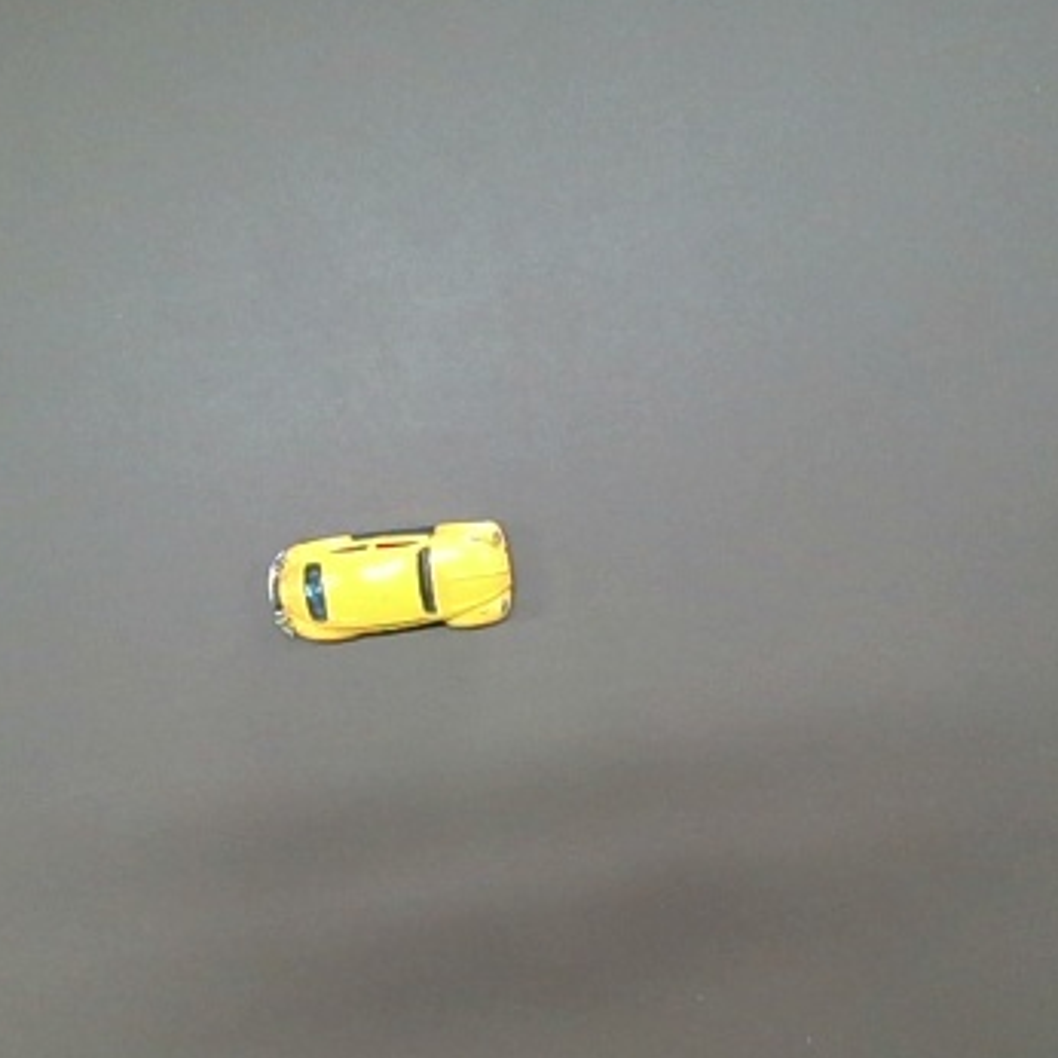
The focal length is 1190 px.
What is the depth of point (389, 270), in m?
0.533
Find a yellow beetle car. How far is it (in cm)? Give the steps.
Location: (350, 585)
Edge pixels: (271, 593), (511, 571)
Span in the image = sqrt((511 - 271)^2 + (593 - 571)^2) = 241 px
True span: about 11.0 cm
Depth = focal length * true span / span in the image = 1190 * 11.0 / 241 = 54.3 cm
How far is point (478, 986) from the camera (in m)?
0.592
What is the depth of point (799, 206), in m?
0.531
